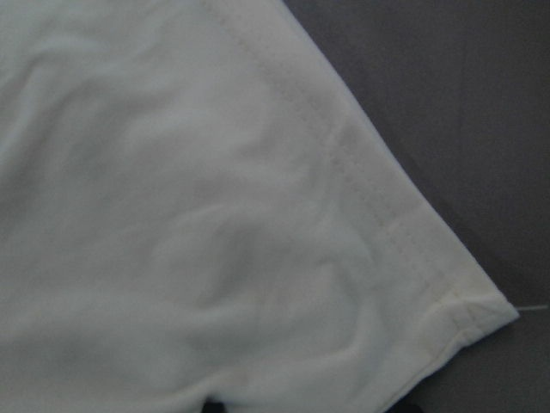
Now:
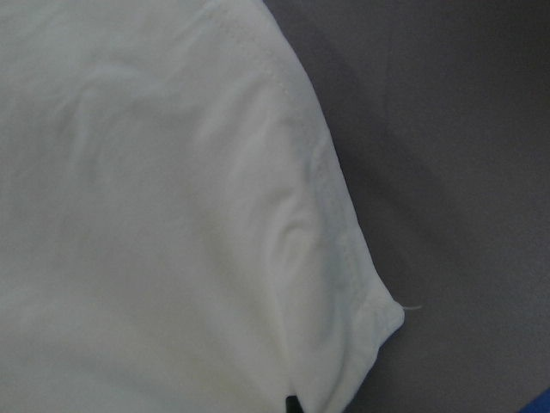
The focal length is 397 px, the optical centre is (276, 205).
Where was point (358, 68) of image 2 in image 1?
[416, 75]
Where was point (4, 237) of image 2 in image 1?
out of view
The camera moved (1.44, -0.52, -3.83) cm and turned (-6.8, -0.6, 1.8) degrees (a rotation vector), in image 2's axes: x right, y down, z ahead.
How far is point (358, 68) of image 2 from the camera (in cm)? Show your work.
Match in image 1: (416, 75)
Lens distortion: small
Corrected for the turn = (416, 75) rotated by (6.8, 0.6, -1.8) degrees = (423, 15)
Shift in x = 423 − 358 = 65 px
Pixels from centre = 423 − 276 = 147 px
Depth = (focal length × move right − pixels from centre × move ahead) ÷ shift = (397 × 1.44 − 147 × (-3.83)) ÷ 65 = (571.68 − (-563.01)) ÷ 65 = 1134.69 ÷ 65 = 17.5 cm
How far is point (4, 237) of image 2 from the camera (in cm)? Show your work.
Match in image 1: out of view, so can't triangulate
Estimated depth ≈ 18.6 cm
